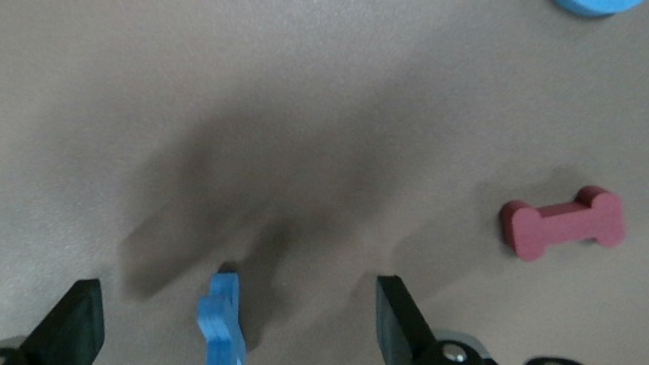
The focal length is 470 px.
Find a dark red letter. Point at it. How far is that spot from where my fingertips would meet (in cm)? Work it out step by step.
Where the fingertips would meet: pixel (240, 285), depth: about 16.4 cm
Dark red letter: pixel (563, 222), depth: about 13.9 cm
Forward = object depth - fingertip depth = 13.9 - 16.4 = -2.5 cm
Right of the fingertips: about 9.8 cm
Down from the fingertips: about -2.7 cm
Distance = sqrt(forward^2 + right^2 + down^2) = sqrt((-2.5)^2 + 9.8^2 + (-2.7)^2) = 10.5 cm
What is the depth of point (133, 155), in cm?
15.0
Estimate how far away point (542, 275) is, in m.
0.15
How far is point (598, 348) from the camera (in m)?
0.15
